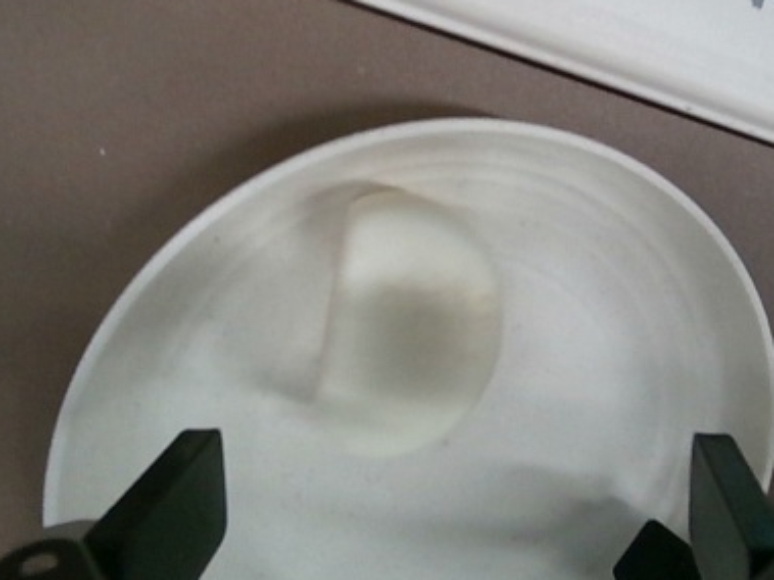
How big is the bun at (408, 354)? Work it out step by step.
Real span ≈ 7.3 cm
Edges: (389, 455), (437, 204)
Span in pixels = √((437 - 389)² + (455 - 204)²) = 256 px
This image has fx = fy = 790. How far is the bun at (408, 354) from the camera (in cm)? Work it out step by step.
Depth = focal length · real span / span in pixels = 790 · 7.3 / 256 = 22.5 cm
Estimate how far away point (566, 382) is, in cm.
23.4
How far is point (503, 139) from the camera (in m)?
0.202
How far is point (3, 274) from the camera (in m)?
0.192
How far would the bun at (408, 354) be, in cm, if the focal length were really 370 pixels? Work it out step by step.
Depth = focal length · real span / span in pixels = 370 · 7.3 / 256 = 10.6 cm
